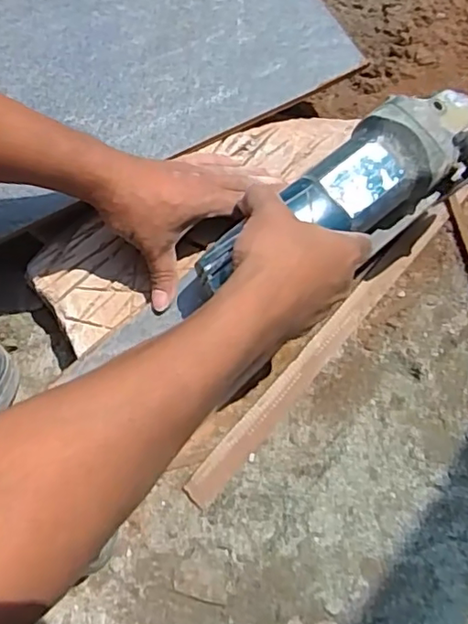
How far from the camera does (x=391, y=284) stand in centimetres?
55.6

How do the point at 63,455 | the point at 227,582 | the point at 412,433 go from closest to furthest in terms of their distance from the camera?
the point at 63,455 < the point at 227,582 < the point at 412,433

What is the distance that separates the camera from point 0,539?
248mm

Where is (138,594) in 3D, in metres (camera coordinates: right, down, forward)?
(-0.077, 0.217, 0.493)

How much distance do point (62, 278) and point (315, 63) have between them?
11.66 inches

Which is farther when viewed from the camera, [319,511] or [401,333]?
[401,333]

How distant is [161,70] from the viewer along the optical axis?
1.624ft

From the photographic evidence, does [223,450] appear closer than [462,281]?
Yes

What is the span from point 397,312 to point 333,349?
3.00 inches

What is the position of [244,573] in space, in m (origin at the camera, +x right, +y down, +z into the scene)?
(0.006, 0.196, 0.486)

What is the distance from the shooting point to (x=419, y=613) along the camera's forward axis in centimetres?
48.8

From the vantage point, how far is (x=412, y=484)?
1.687 feet

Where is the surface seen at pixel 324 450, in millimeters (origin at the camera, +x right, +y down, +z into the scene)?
(75, 113, 523)

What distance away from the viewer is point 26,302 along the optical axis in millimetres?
537

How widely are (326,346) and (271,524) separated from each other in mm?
153

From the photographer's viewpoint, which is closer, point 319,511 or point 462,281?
point 319,511

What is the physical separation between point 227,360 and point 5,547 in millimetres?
134

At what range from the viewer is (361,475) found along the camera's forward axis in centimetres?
51.4

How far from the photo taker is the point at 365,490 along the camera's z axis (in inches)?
20.05

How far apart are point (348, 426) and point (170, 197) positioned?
263 mm

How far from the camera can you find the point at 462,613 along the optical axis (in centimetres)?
48.5

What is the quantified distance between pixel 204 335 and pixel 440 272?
1.116 ft

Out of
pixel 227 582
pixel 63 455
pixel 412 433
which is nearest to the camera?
pixel 63 455
